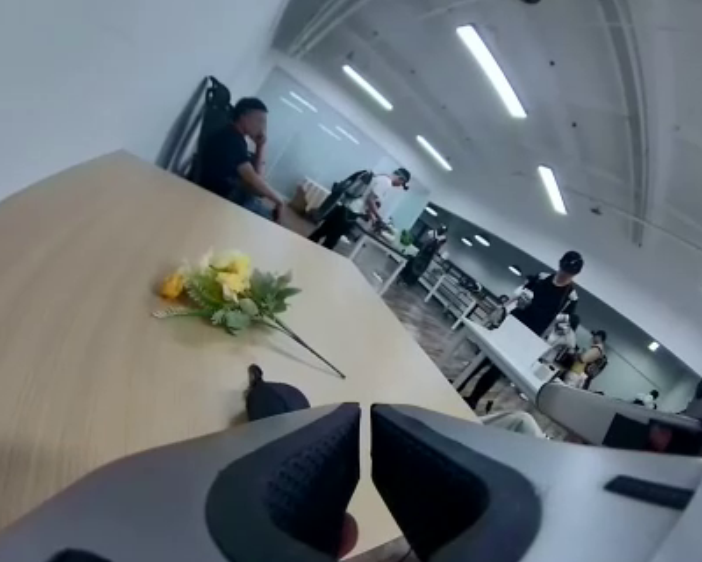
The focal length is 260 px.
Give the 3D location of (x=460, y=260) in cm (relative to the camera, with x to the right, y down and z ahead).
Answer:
(220.0, -40.1, 506.4)

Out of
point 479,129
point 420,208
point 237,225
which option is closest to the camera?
point 237,225

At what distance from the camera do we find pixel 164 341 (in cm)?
29.0

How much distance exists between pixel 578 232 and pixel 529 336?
3.559m

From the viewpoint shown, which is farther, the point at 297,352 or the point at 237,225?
the point at 237,225

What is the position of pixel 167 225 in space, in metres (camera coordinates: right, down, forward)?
(-0.397, -0.117, 0.509)

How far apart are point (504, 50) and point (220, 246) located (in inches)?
146.05

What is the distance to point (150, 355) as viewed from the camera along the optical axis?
10.30 inches

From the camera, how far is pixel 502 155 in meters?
4.203

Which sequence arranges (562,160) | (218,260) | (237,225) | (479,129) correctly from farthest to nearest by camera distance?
(479,129)
(562,160)
(237,225)
(218,260)

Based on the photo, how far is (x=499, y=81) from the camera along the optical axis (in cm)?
202.1

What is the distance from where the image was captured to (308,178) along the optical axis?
484.5 cm

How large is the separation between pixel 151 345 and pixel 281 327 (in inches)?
7.83

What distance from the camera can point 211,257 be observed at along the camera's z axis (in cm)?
39.0

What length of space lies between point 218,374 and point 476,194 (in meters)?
5.760

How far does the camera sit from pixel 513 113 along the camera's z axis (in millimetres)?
2334

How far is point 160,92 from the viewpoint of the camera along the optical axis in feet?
2.464

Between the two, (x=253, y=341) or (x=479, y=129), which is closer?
(x=253, y=341)

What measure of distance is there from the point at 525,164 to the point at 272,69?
4791 mm

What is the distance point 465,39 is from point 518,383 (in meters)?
2.804

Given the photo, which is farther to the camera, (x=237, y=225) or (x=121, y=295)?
(x=237, y=225)

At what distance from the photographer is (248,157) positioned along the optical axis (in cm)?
149.7

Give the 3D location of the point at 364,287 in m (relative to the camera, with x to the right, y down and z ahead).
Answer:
(0.049, 0.023, 0.989)
